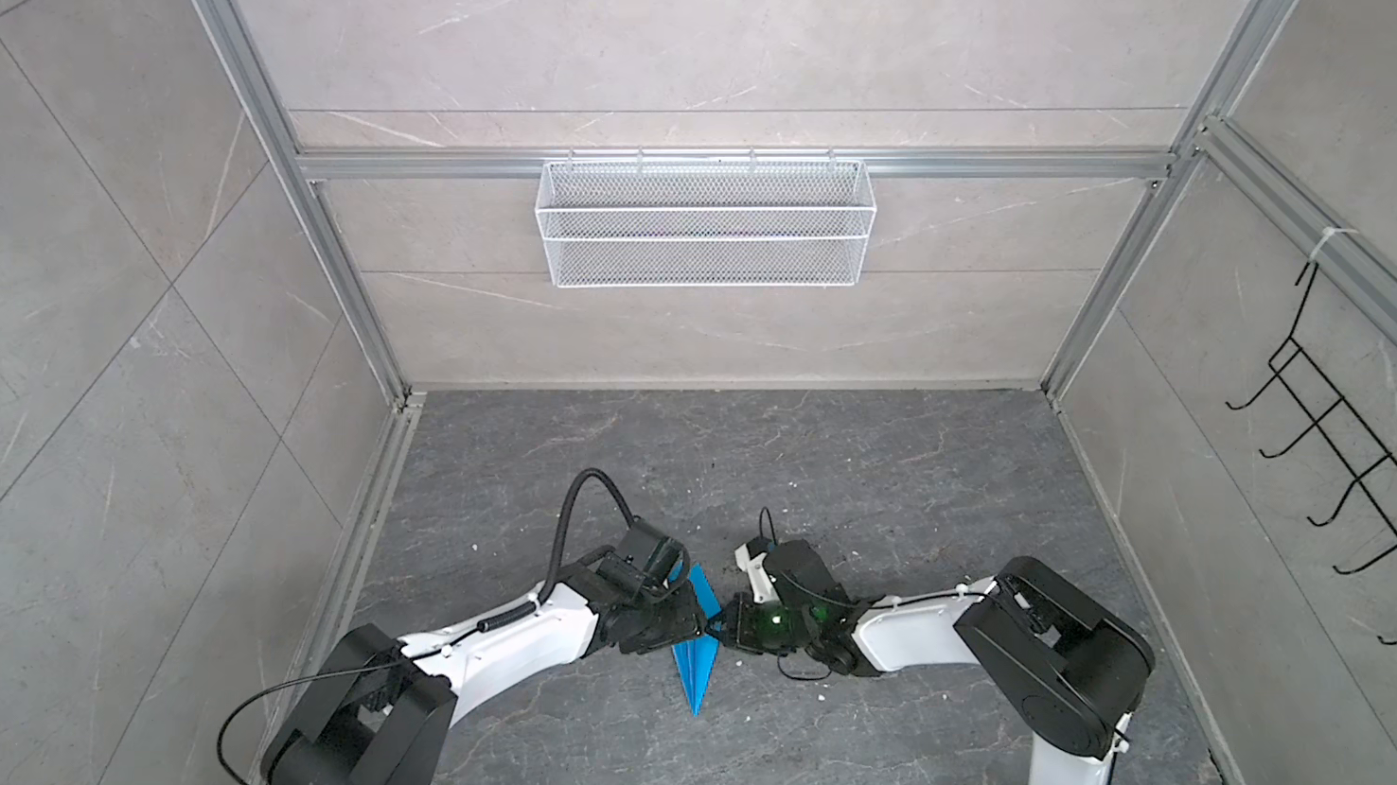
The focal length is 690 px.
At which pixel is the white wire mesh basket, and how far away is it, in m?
(632, 233), 1.030 m
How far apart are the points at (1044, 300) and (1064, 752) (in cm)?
84.1
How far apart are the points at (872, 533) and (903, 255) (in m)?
0.431
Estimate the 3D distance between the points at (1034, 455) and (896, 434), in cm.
22.4
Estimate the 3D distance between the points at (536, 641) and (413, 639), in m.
0.099
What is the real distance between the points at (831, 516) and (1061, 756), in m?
0.540
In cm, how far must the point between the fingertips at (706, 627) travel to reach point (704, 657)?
4.2
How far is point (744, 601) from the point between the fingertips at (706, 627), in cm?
11.0
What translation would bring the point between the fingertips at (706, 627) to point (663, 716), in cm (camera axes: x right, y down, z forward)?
-5.6, 9.4, -6.7
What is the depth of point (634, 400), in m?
1.221
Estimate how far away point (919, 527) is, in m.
1.050
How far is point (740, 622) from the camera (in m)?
0.832
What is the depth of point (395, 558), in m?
1.014
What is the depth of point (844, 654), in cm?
71.8
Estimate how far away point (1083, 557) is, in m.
1.021
